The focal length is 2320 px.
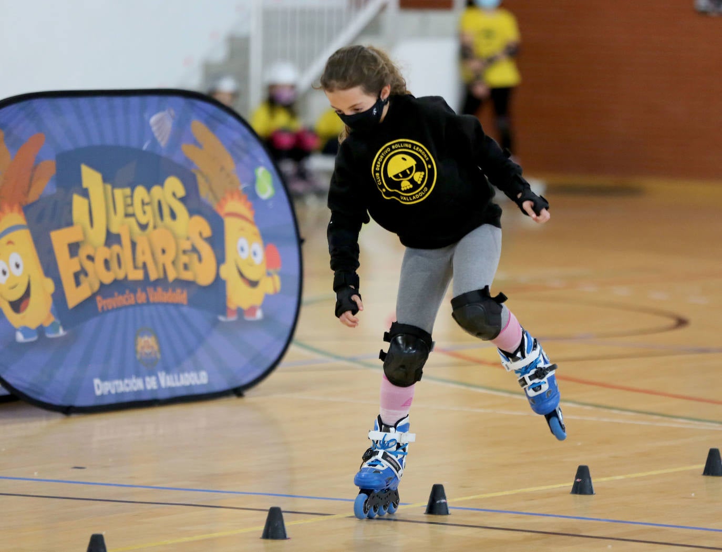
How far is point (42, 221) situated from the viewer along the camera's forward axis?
8745mm

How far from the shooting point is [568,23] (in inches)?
1123

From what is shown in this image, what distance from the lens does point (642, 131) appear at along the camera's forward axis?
28.2 m

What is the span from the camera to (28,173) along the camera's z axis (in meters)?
8.68

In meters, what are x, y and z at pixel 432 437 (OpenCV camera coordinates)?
(0.25, 0.56, 8.01)

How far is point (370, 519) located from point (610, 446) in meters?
1.74

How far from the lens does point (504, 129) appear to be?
26535mm

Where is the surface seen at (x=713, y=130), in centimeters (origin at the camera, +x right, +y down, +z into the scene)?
(410, -170, 2701)

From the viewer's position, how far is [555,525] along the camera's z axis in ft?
19.6

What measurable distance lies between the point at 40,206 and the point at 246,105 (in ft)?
60.0

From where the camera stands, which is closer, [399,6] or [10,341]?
[10,341]

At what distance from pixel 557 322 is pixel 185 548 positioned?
22.8 ft

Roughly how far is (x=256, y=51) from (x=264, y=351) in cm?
1691

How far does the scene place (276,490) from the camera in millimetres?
6741

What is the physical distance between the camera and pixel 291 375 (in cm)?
1017

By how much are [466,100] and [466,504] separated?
66.9 ft

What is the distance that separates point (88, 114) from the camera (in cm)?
900

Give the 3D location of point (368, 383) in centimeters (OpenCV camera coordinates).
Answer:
(3, 45, 974)

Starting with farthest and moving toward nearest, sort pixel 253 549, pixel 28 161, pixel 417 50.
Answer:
1. pixel 417 50
2. pixel 28 161
3. pixel 253 549

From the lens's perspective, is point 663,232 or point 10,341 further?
point 663,232

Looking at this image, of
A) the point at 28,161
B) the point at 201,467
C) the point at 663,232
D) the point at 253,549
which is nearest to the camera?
the point at 253,549

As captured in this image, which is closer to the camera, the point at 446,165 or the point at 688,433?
the point at 446,165

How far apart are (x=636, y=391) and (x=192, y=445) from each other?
2263 millimetres
